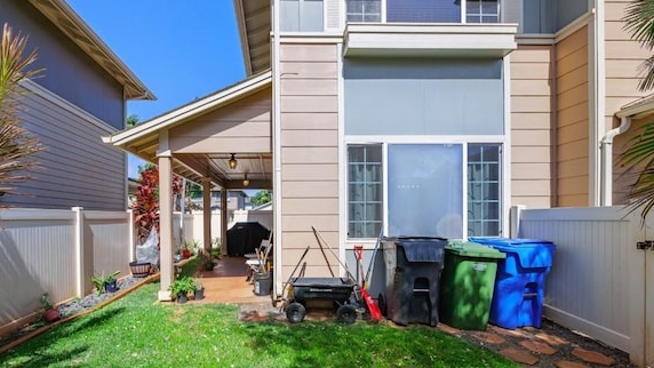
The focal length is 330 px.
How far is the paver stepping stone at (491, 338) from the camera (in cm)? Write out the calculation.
Opposite edges: (475, 333), (503, 342)
Real size ≈ 37.6 cm
Apparent size = √((503 - 475)² + (342 - 333)²) = 29 px
Distance from the camera = focal length × real size / apparent size = 330 × 37.6 / 29 = 427.9 cm
